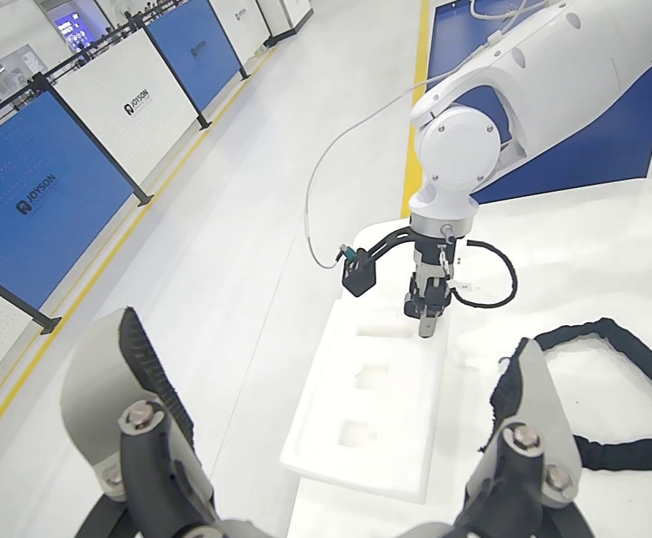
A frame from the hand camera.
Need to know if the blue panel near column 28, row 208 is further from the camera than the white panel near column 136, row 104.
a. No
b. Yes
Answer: a
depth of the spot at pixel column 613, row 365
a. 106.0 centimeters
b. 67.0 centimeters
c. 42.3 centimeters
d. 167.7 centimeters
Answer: c
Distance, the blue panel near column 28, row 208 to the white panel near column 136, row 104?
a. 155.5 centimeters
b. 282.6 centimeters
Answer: a
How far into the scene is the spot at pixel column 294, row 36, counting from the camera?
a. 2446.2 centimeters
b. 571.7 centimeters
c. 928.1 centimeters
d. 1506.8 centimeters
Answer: b
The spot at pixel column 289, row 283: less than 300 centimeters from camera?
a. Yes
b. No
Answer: a
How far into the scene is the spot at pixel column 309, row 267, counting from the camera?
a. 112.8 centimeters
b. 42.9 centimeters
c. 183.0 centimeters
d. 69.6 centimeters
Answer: c
